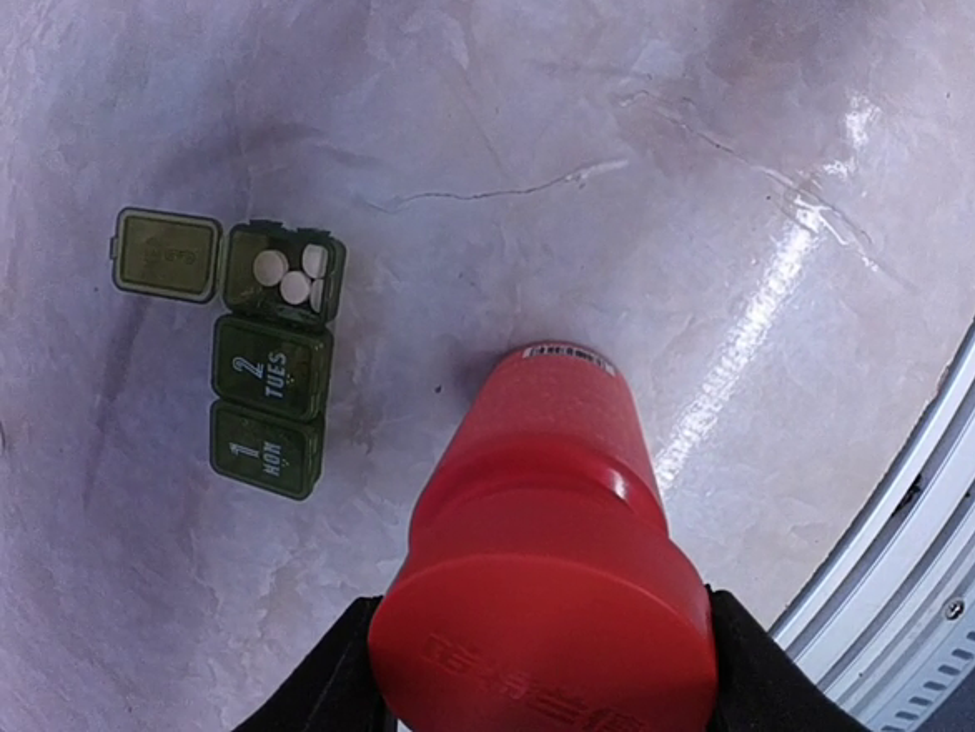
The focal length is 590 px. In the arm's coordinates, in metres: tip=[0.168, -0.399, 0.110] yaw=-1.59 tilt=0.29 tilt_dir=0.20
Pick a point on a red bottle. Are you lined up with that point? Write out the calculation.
Red bottle: pixel (544, 608)
Where the gripper would land: (541, 624)
Offset right in the picture ≈ 0.002 m
Offset up in the picture ≈ 0.020 m
Picture right, in the arm's axes = (cos(yaw), sin(yaw)) = (cos(-1.59), sin(-1.59)) = (-0.019, -1.000)
Picture up, in the arm's axes = (-sin(yaw), cos(yaw)) = (1.000, -0.019)
Move = offset right * picture right + offset up * picture up = 0.002 * (-0.019, -1.000) + 0.020 * (1.000, -0.019) = (0.020, -0.002) m
New position = tip + move = (0.168, -0.399) + (0.020, -0.002) = (0.188, -0.401) m
Length of the move = sqrt(0.020^2 + (-0.002)^2) = 0.02010 m
Lined up (within 0.02 m)? 0.02010 >= 0.02, so no
